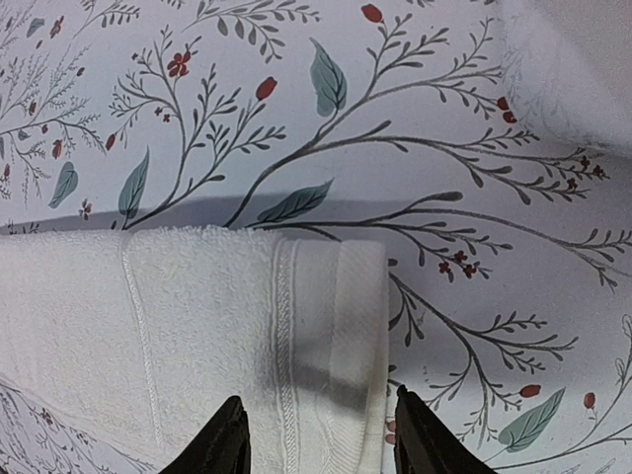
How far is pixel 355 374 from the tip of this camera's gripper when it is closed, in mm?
14

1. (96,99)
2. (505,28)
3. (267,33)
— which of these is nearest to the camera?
(505,28)

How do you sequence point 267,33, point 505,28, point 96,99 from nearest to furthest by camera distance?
point 505,28 → point 267,33 → point 96,99

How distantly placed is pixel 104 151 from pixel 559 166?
0.196m

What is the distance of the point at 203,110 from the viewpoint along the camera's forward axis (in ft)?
0.412

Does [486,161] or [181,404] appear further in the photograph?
[181,404]

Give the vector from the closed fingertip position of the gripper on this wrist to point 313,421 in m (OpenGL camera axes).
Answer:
(-0.003, -0.014, -0.013)

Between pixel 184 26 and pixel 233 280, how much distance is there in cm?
11.9

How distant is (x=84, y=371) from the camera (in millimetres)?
149

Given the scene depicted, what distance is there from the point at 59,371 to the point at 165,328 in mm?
113

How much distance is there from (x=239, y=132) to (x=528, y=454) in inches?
6.92

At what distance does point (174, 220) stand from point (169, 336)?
4.7 cm

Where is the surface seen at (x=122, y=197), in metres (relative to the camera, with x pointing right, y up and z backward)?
(-0.090, 0.017, -0.138)

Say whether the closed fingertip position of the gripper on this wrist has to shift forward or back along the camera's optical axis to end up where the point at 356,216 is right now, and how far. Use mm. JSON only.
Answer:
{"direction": "forward", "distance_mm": 20}

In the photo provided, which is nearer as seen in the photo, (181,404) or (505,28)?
(505,28)

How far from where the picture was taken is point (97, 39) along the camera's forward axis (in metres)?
0.143

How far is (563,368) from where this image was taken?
96mm

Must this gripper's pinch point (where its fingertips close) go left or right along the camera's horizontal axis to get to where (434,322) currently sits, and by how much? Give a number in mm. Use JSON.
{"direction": "right", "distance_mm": 39}

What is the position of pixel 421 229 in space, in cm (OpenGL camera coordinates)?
(3.4, 0.2, -10.8)

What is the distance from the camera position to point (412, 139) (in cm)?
10.7

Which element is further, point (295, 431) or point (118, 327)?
point (118, 327)

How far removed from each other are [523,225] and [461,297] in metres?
0.033

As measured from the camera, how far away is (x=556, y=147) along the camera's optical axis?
3.72 inches

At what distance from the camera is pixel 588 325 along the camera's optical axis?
93 mm

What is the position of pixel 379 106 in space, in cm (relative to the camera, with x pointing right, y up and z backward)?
(2.1, 4.4, -10.9)

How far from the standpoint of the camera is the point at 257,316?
0.346ft

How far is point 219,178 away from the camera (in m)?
0.125
